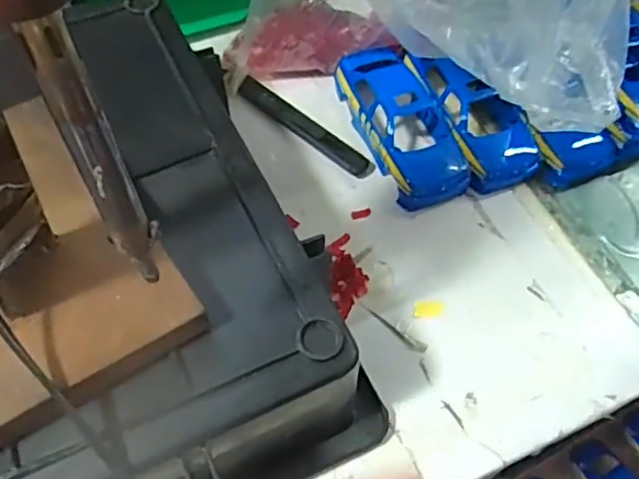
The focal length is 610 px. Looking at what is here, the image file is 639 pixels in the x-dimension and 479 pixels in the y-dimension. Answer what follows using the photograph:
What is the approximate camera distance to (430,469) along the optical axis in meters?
0.33

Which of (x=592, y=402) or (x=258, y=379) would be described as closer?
(x=258, y=379)

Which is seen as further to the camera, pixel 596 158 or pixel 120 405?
pixel 596 158

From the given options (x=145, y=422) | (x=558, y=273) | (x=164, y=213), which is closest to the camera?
(x=145, y=422)

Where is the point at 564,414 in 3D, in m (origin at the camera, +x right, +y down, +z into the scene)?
(0.138, 0.098, 0.343)

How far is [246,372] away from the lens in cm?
25.7

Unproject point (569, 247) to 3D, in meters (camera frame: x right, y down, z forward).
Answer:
(0.166, 0.005, 0.407)

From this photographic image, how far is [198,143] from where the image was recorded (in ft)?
1.05

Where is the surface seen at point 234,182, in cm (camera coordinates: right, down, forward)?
(-4.3, -2.9, 30.8)

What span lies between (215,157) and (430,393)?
6.97 inches

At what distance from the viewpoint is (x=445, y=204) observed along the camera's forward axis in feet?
1.37

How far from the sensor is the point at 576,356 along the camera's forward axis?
366 millimetres

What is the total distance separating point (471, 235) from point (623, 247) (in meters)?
0.10

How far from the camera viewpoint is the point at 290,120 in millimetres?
448

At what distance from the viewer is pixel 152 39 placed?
357mm

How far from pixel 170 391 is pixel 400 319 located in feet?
0.54

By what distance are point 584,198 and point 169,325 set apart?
1.023 ft

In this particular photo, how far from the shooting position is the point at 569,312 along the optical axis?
0.38m

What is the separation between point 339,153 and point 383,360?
0.505 feet

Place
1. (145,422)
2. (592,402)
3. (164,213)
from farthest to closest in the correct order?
(592,402) → (164,213) → (145,422)

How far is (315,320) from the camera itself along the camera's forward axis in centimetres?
26.9

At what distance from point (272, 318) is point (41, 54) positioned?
157 millimetres

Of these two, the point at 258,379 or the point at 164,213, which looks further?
the point at 164,213
